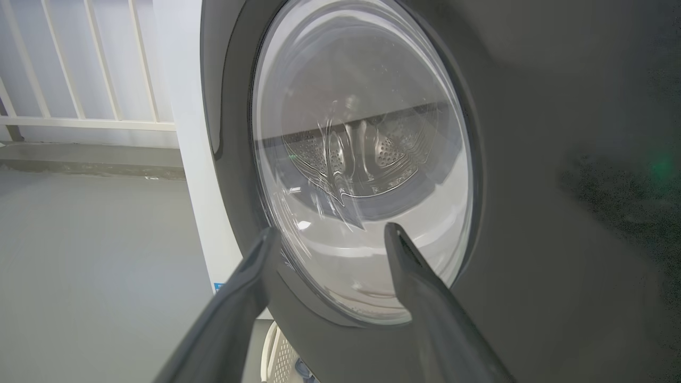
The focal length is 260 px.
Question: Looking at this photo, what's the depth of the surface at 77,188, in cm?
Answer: 107.8 cm

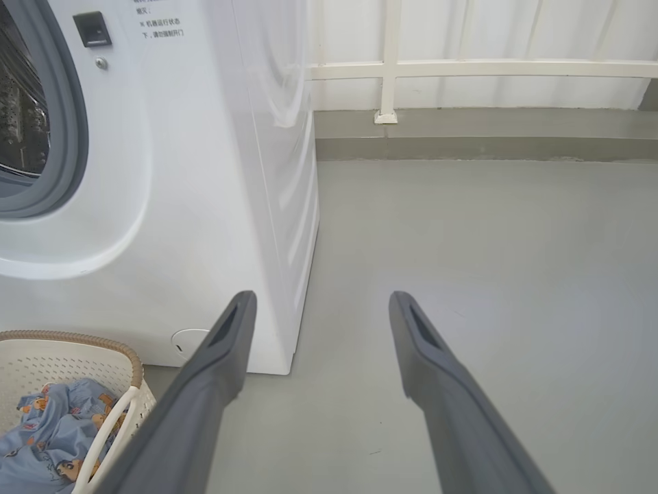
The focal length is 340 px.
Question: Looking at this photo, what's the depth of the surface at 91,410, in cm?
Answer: 39.7 cm

